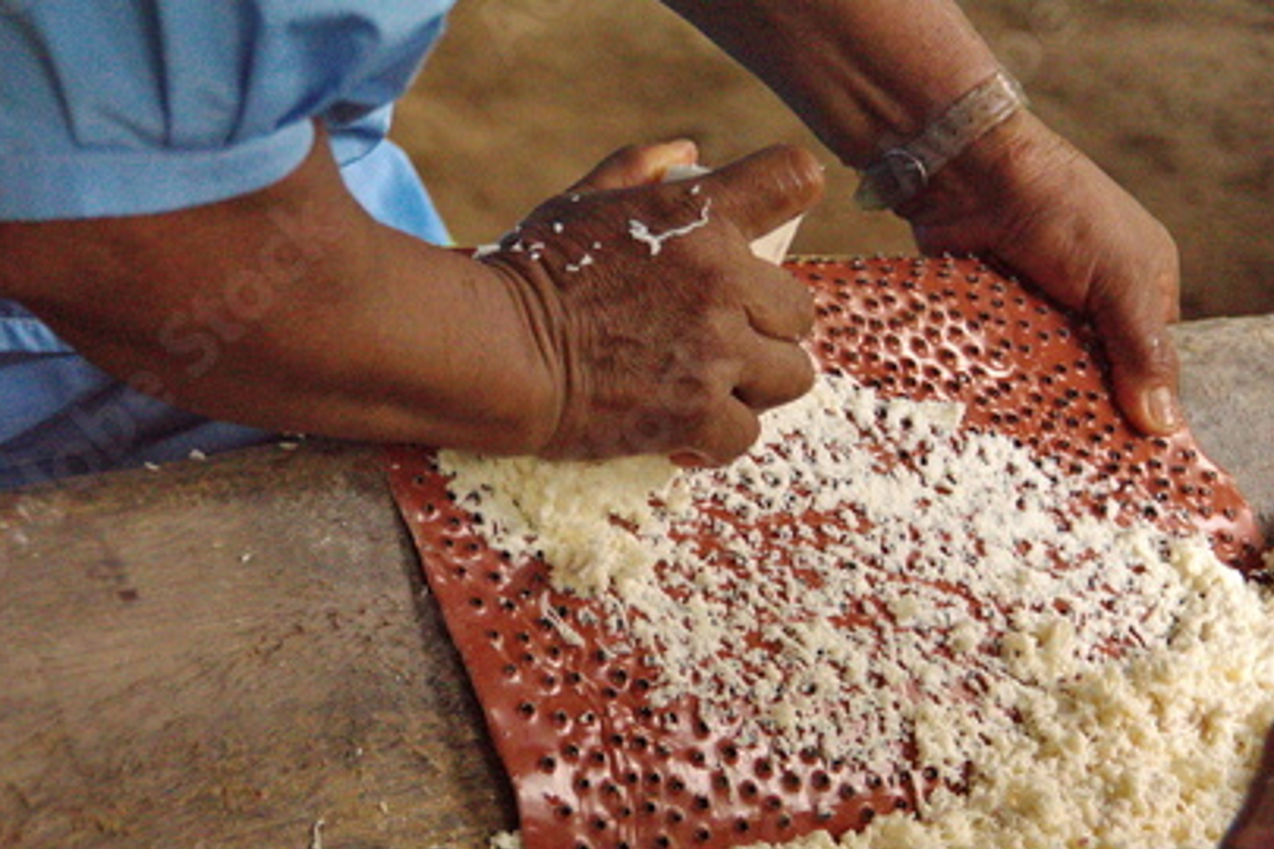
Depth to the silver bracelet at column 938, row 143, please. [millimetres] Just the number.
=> 713
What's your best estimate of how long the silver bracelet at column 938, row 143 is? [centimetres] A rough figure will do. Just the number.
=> 7
